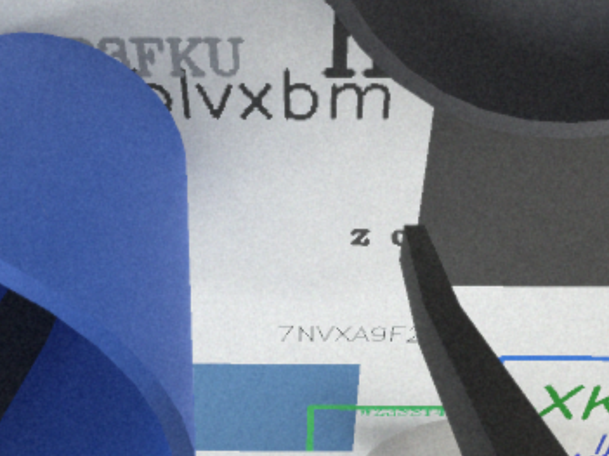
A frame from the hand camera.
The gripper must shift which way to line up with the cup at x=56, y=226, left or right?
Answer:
Easy: left.
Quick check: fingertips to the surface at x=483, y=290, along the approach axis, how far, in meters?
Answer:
The surface at x=483, y=290: 0.026m.
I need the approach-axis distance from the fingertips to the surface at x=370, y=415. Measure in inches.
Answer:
Something like 1.1in.
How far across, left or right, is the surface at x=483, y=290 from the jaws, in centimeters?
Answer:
6.2cm to the right or so.
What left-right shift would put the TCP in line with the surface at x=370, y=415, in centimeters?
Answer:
3.5cm to the right, roughly.
